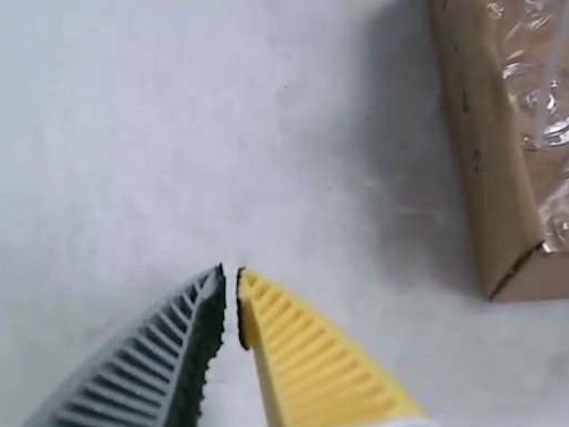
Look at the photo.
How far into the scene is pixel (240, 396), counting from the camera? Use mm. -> 164 mm
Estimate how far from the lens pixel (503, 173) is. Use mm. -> 133 mm
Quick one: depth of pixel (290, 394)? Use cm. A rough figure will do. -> 9 cm
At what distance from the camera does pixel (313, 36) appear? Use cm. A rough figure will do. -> 22 cm
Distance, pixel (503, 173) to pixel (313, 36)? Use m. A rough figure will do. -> 0.12 m
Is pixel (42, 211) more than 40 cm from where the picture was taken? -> nope
